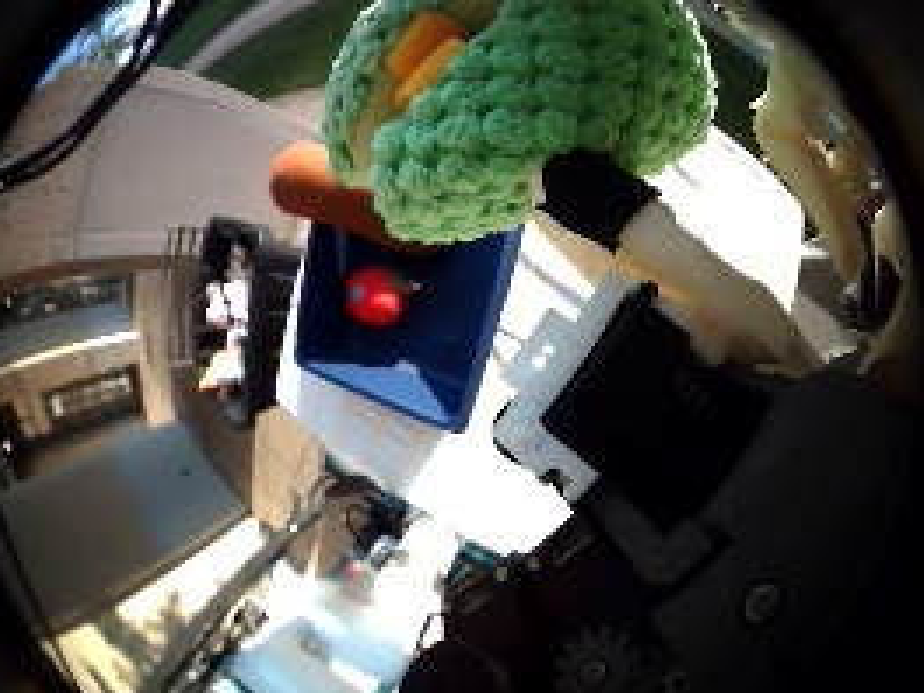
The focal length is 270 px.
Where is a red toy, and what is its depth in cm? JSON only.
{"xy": [379, 299], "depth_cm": 29.6}
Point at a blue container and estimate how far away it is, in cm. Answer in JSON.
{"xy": [421, 355], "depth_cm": 36.3}
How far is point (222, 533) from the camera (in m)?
2.07
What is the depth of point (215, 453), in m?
2.54
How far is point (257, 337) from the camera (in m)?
0.55
